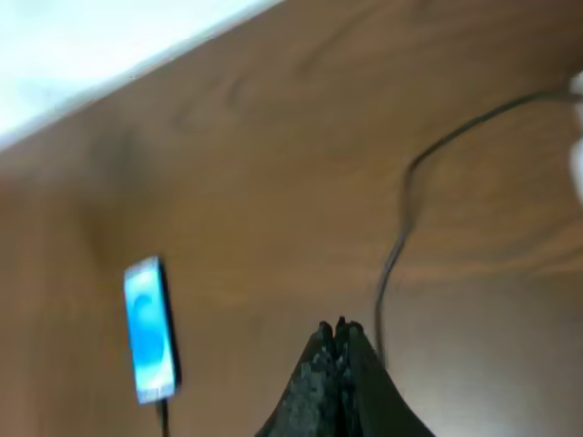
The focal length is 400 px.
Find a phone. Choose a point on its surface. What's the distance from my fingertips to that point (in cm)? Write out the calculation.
Where the fingertips would meet: at (322, 361), depth: about 9.5 cm
Phone: at (150, 321), depth: about 49.0 cm
Forward = object depth - fingertip depth = 49.0 - 9.5 = 39.5 cm
Right of the fingertips: about -21.6 cm
Down from the fingertips: about 9.6 cm
Total distance = sqrt(forward^2 + right^2 + down^2) = sqrt(39.5^2 + (-21.6)^2 + 9.6^2) = 46.0 cm
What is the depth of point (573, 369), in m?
0.280
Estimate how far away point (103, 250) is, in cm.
56.9
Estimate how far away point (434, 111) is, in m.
0.356
